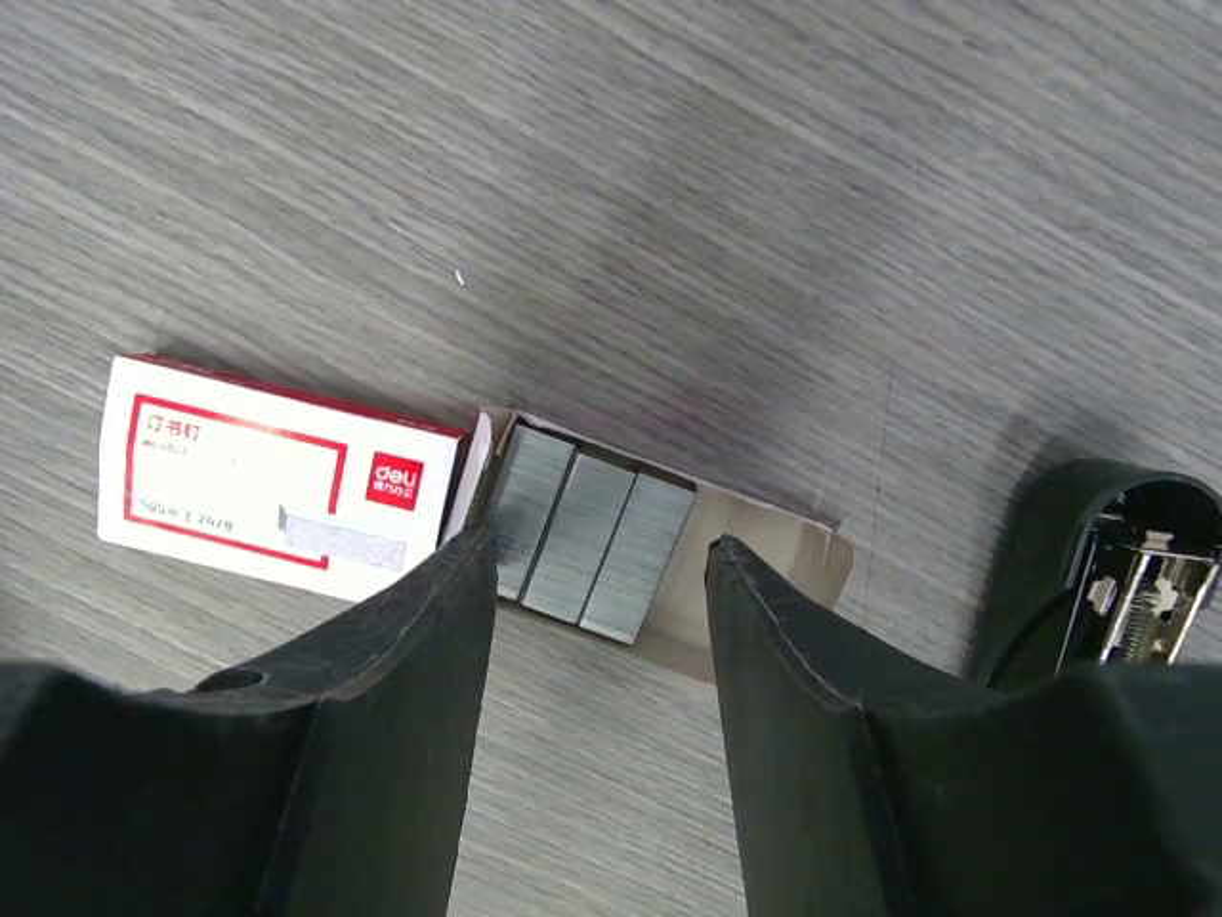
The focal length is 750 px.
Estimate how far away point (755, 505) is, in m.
0.153
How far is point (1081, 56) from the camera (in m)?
0.131
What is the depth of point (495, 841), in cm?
18.0
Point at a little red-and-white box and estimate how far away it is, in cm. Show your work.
Location: (226, 472)
Edges: (102, 441), (441, 523)
Span in pixels = √((441 − 102)² + (523 − 441)²) = 349 px
Real span ≈ 7.0 cm
Distance from the camera = focal length × real span / span in pixels = 750 × 7.0 / 349 = 15.0 cm
